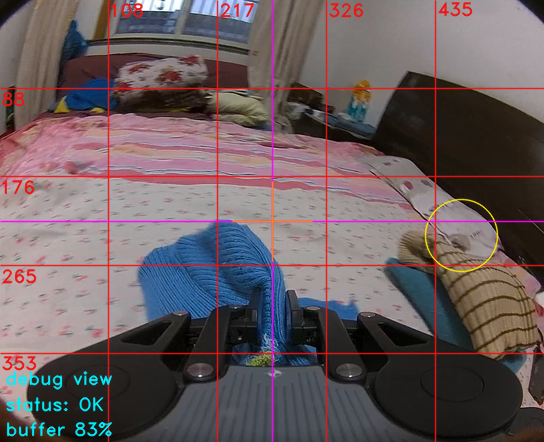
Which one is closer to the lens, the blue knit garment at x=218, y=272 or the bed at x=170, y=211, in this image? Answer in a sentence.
That's the blue knit garment.
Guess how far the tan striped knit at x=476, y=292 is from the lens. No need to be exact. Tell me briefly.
26 cm or so.
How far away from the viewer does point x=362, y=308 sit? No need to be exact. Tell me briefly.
35 cm or so.
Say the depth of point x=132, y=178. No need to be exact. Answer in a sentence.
The camera is 47 cm from point x=132, y=178.
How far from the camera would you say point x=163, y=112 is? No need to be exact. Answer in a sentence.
It's about 136 cm away.
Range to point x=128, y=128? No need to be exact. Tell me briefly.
Depth: 74 cm.
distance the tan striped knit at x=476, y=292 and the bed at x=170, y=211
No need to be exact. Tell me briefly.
Looks like 50 cm.
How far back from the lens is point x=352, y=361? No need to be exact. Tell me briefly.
Depth: 6 cm.
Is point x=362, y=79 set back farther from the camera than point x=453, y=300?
yep
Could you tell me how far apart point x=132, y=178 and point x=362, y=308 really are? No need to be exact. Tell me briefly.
Around 51 cm.
